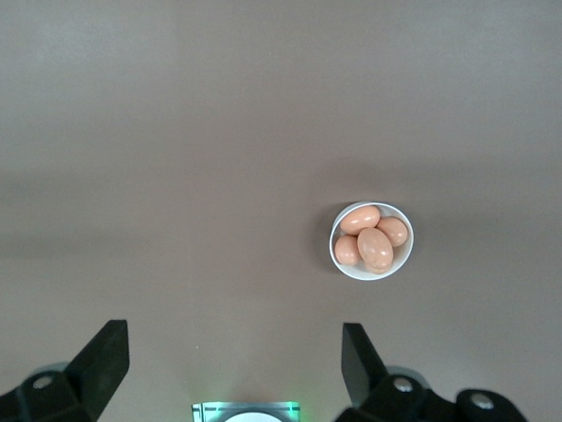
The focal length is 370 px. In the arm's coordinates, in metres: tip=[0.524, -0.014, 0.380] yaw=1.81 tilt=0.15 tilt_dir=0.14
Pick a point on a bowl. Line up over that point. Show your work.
Bowl: pixel (359, 272)
Going straight down, the gripper lands at: (255, 168)
Gap right in the image ≈ 0.149 m
Gap up in the image ≈ -0.149 m
Image right, in the arm's axes = (cos(yaw), sin(yaw)) = (cos(1.81), sin(1.81)) = (-0.237, 0.972)
Image up, in the arm's axes = (-sin(yaw), cos(yaw)) = (-0.972, -0.237)
Move = gap right × image right + gap up × image up = 0.149 × (-0.237, 0.972) + (-0.149) × (-0.972, -0.237) = (0.110, 0.180) m
New position = tip + move = (0.524, -0.014) + (0.110, 0.180) = (0.634, 0.166) m
Length of the move = √(0.110² + 0.180²) = 0.211 m
Already lined up (within 0.02 m)? 0.211 ≥ 0.02, so no
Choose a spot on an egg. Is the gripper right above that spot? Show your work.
Egg: pixel (364, 218)
Going straight down, the gripper lands at: (255, 168)
Gap right in the image ≈ 0.152 m
Gap up in the image ≈ -0.065 m
Image right, in the arm's axes = (cos(yaw), sin(yaw)) = (cos(1.81), sin(1.81)) = (-0.237, 0.972)
Image up, in the arm's axes = (-sin(yaw), cos(yaw)) = (-0.972, -0.237)
Move = gap right × image right + gap up × image up = 0.152 × (-0.237, 0.972) + (-0.065) × (-0.972, -0.237) = (0.027, 0.163) m
New position = tip + move = (0.524, -0.014) + (0.027, 0.163) = (0.551, 0.149) m
Length of the move = √(0.027² + 0.163²) = 0.165 m
Lined up (within 0.02 m)? 0.165 ≥ 0.02, so no
